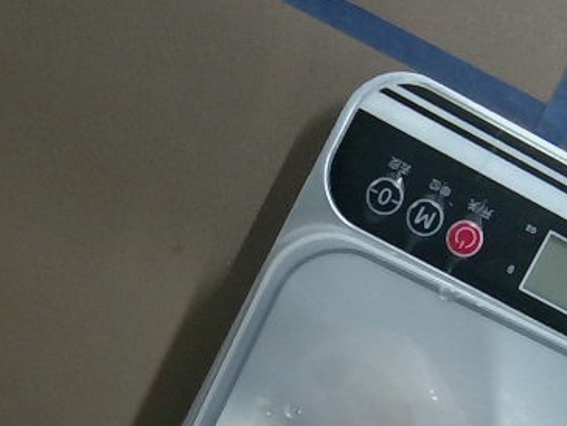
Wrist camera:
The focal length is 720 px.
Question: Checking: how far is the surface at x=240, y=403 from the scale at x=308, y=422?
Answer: 0.9 inches

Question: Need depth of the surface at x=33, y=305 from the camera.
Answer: 9.6 inches

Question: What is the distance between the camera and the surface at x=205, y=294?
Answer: 9.7 inches

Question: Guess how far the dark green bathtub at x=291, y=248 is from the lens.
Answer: Not visible

